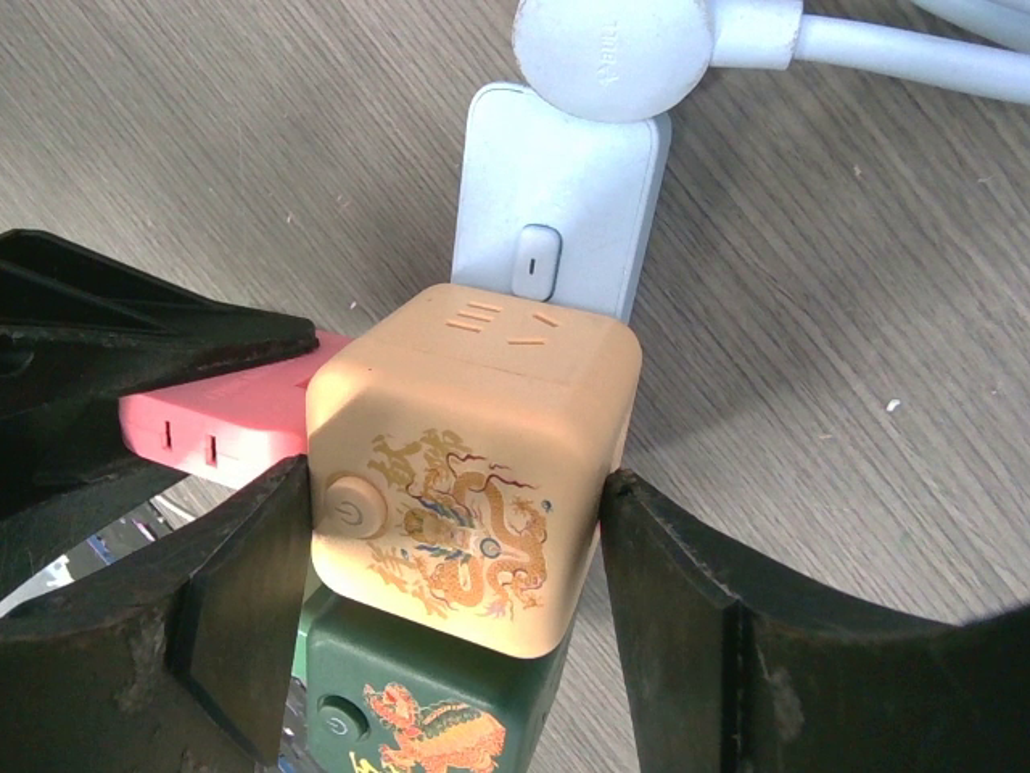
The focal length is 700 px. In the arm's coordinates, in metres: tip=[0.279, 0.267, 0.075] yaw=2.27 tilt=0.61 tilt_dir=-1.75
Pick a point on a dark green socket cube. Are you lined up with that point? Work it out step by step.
Dark green socket cube: pixel (428, 704)
Going straight down, the gripper lands at: (460, 479)
Error right in the picture ~ -0.001 m
Error up in the picture ~ -0.050 m
Picture right, in the arm's axes = (cos(yaw), sin(yaw)) = (cos(2.27), sin(2.27)) = (-0.644, 0.765)
Picture up, in the arm's axes = (-sin(yaw), cos(yaw)) = (-0.765, -0.644)
Move = error right * picture right + error up * picture up = -0.001 * (-0.644, 0.765) + (-0.050) * (-0.765, -0.644) = (0.039, 0.031) m
Target = tip + move = (0.279, 0.267) + (0.039, 0.031) = (0.318, 0.298) m
Length of the move = sqrt(0.039**2 + 0.031**2) = 0.050 m
Lined up (within 0.02 m)? 0.050 >= 0.02, so no
